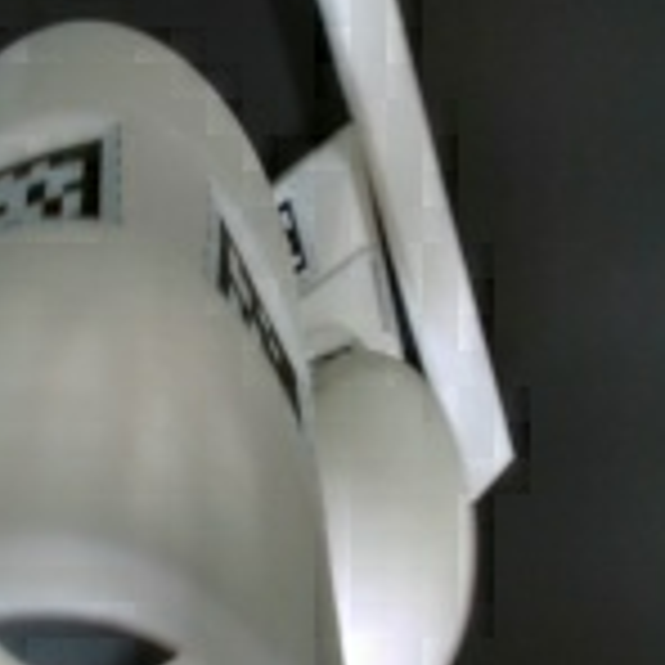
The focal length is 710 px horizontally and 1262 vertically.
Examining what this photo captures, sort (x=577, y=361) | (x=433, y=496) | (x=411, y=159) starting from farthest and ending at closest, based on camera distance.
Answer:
(x=577, y=361), (x=411, y=159), (x=433, y=496)

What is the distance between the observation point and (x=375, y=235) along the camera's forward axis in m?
0.302

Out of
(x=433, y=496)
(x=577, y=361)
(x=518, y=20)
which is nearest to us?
(x=433, y=496)

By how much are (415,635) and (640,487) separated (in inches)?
8.95

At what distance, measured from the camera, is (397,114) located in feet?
0.925

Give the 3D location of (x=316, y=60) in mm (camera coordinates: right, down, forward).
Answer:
(-7, -65, 303)

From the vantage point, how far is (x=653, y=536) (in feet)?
1.218

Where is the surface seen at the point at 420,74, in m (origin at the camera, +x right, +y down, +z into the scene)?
(0.038, -0.063, 0.313)

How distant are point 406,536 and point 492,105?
172 mm

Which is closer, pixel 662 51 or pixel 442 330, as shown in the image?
pixel 442 330

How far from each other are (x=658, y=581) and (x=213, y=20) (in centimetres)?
27.3

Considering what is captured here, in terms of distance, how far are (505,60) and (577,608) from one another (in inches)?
6.35

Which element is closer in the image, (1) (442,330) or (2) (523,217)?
(1) (442,330)

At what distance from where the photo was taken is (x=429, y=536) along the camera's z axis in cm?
18.3

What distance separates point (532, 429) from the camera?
0.349 metres

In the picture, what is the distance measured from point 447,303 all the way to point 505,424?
0.067 meters

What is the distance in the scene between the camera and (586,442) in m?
0.356

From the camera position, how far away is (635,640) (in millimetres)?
378

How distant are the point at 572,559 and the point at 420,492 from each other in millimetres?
208

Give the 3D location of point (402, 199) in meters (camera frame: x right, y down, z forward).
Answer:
(0.028, -0.030, 0.287)

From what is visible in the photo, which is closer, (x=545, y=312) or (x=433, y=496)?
(x=433, y=496)

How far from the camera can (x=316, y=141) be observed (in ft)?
1.009

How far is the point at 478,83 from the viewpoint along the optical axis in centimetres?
31.9
